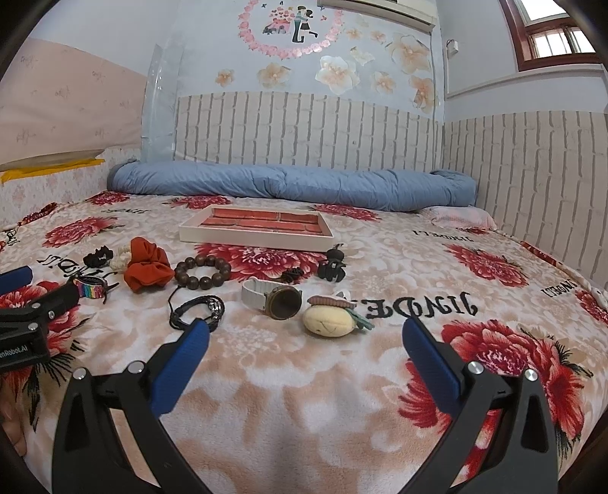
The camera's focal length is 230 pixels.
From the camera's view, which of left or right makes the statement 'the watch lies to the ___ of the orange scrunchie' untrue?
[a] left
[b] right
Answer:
a
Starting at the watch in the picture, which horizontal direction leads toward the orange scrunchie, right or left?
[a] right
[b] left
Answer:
b
